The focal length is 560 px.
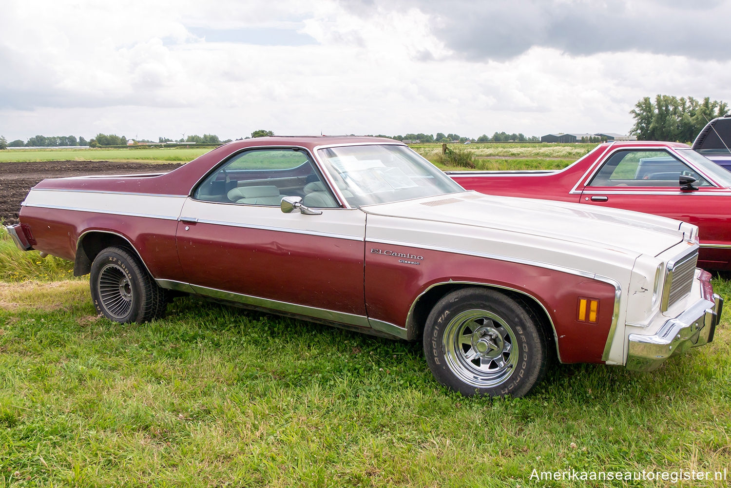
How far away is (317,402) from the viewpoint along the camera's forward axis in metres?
3.41

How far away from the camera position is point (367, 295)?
3.61 m

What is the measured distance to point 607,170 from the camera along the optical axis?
20.0 feet

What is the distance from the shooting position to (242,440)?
304 centimetres

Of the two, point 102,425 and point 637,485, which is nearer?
point 637,485

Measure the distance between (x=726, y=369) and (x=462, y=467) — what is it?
2120 mm

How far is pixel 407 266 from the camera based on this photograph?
11.2 ft

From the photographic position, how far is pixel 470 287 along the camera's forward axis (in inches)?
130

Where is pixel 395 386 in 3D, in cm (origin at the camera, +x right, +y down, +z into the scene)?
(20, 92, 360)

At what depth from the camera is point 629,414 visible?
3.15 m

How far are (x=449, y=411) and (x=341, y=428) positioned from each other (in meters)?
0.64

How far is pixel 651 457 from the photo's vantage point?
9.02 ft

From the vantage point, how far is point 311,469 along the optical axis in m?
2.74

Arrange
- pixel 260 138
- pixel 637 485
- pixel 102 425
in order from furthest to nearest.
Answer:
pixel 260 138 > pixel 102 425 > pixel 637 485

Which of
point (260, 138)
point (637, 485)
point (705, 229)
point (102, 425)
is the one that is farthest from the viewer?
point (705, 229)

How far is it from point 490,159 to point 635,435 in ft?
97.4

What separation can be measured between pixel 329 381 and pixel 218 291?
1.29 meters

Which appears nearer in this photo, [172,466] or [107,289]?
[172,466]

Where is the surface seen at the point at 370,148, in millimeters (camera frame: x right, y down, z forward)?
(41, -756, 4434)

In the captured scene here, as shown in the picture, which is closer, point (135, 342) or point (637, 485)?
point (637, 485)

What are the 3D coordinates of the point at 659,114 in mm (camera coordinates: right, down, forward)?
(12997, -5738, 24656)

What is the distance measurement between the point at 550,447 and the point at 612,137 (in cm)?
7814

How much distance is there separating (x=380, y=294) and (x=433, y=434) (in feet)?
3.03
